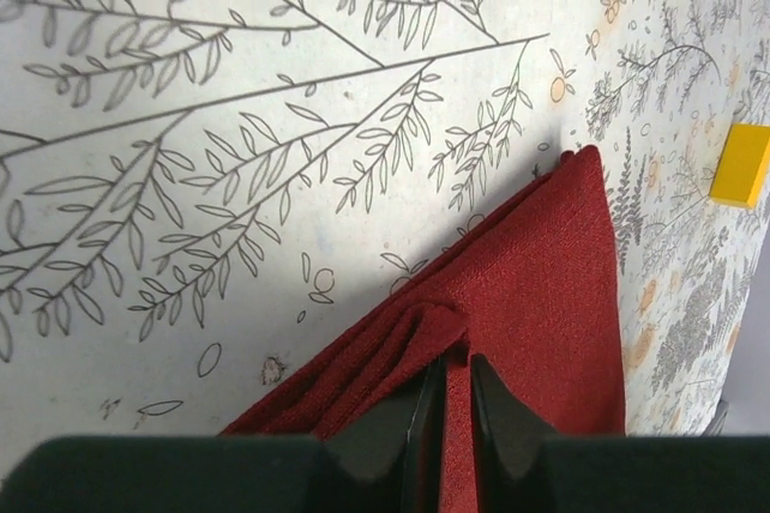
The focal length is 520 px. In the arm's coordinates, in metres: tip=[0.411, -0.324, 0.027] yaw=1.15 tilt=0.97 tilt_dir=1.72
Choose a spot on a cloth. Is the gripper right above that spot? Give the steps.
Cloth: pixel (510, 300)
Going straight down, the gripper lands at: (451, 357)
Offset right in the image ≈ 0.029 m
Offset up in the image ≈ 0.008 m
Image right, in the arm's axes = (cos(yaw), sin(yaw)) = (cos(1.15), sin(1.15)) = (0.408, 0.913)
Image up, in the arm's axes = (-sin(yaw), cos(yaw)) = (-0.913, 0.408)
Move = offset right × image right + offset up × image up = 0.029 × (0.408, 0.913) + 0.008 × (-0.913, 0.408) = (0.005, 0.030) m
Target = tip + move = (0.411, -0.324) + (0.005, 0.030) = (0.416, -0.294) m
Distance to move = √(0.005² + 0.030²) = 0.030 m
Lined up (within 0.02 m)? 0.030 ≥ 0.02, so no
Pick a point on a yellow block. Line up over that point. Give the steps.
Yellow block: pixel (750, 144)
Going straight down, the gripper lands at: (451, 357)
Offset right in the image ≈ 0.287 m
Offset up in the image ≈ 0.033 m
Image right, in the arm's axes = (cos(yaw), sin(yaw)) = (cos(1.15), sin(1.15)) = (0.408, 0.913)
Image up, in the arm's axes = (-sin(yaw), cos(yaw)) = (-0.913, 0.408)
Move = offset right × image right + offset up × image up = 0.287 × (0.408, 0.913) + 0.033 × (-0.913, 0.408) = (0.087, 0.275) m
Target = tip + move = (0.411, -0.324) + (0.087, 0.275) = (0.498, -0.049) m
Distance to move = √(0.087² + 0.275²) = 0.288 m
Already lined up (within 0.02 m)? 0.288 ≥ 0.02, so no
